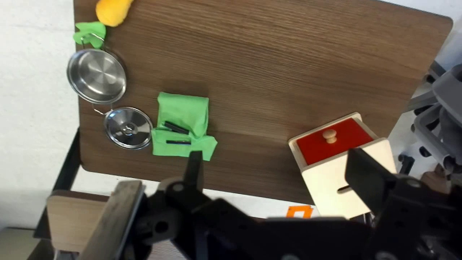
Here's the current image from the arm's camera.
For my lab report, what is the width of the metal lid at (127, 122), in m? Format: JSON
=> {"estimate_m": 0.093}
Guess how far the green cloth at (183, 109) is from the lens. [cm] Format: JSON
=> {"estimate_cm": 50.5}
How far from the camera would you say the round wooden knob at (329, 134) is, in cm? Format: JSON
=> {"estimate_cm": 50.8}
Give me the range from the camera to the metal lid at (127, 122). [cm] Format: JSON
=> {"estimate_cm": 53.7}
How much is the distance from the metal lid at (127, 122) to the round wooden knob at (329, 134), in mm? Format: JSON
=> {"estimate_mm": 401}
